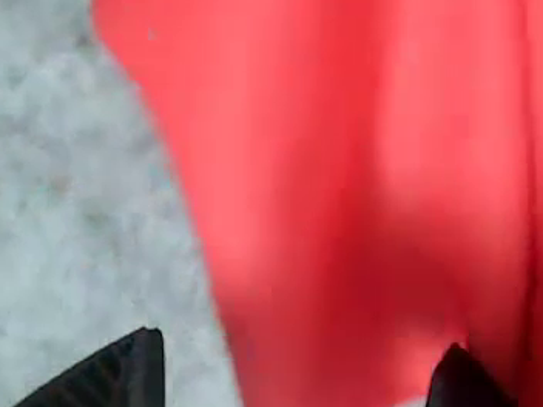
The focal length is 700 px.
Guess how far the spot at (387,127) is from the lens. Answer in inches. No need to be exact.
4 inches

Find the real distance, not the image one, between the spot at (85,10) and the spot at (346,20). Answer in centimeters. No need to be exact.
4 centimeters

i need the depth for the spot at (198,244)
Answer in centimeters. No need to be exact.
13 centimeters

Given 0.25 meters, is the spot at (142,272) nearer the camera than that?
yes

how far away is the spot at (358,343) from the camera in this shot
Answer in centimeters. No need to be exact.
14 centimeters

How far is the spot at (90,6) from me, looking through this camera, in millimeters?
99 millimeters

